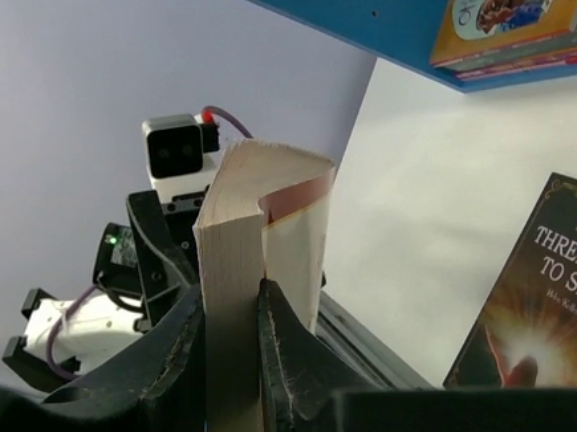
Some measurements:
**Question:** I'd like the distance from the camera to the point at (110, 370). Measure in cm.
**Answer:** 8.1 centimeters.

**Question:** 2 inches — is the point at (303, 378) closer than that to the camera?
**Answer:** Nope.

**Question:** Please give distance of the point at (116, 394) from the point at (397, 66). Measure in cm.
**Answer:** 79.3 centimeters.

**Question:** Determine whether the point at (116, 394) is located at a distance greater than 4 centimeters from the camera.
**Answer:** Yep.

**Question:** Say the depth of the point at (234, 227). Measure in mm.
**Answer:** 125 millimeters.

